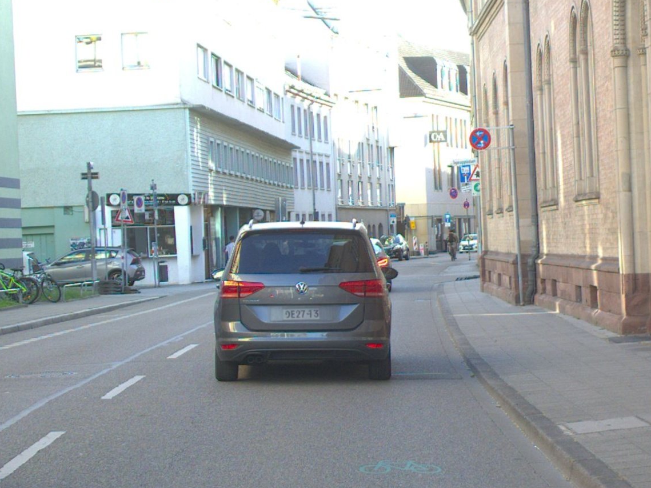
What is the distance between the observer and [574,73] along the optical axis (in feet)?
102

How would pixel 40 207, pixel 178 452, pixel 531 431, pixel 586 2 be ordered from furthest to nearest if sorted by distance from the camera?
pixel 40 207 > pixel 586 2 > pixel 531 431 > pixel 178 452

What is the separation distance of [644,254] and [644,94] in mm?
1912

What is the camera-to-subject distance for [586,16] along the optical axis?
1148 inches

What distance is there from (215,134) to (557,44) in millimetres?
38701

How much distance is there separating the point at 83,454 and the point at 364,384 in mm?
6296

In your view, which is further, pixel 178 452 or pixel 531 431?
pixel 531 431

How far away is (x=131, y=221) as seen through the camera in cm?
7048

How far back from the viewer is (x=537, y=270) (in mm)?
35133

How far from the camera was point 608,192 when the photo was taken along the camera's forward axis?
27554mm

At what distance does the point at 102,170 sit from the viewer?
7038cm

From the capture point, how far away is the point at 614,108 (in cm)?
2625

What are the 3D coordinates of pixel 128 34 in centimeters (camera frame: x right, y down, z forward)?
(-704, -744, 7031)

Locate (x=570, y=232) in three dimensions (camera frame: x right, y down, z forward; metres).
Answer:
(4.12, -0.18, 32.94)

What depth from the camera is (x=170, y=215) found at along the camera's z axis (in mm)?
67843

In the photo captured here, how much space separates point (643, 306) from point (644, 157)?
1.77 meters

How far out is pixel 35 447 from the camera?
13.9 meters

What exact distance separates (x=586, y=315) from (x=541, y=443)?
51.0 ft

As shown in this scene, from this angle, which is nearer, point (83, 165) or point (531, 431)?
point (531, 431)

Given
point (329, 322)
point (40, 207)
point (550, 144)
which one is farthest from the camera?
point (40, 207)

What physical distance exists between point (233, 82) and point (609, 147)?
53.5 meters

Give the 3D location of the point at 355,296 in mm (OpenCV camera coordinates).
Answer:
(282, 497, 18611)
